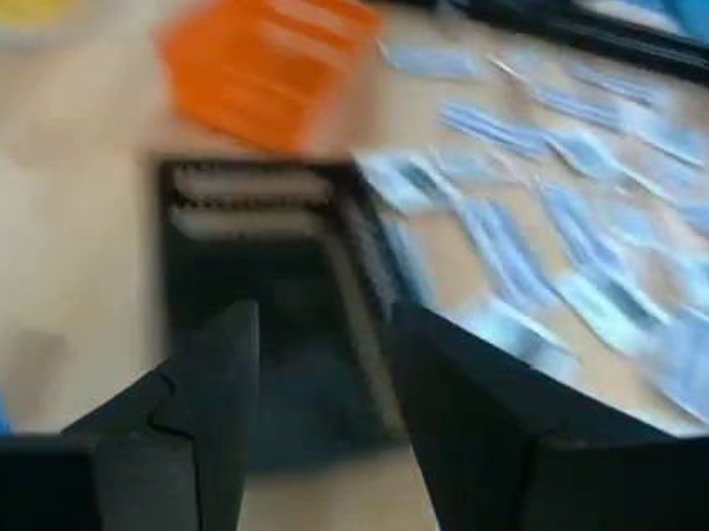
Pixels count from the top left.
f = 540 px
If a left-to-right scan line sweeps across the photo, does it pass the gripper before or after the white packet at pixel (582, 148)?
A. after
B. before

B

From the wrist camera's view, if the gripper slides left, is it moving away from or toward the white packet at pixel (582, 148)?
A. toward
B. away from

B

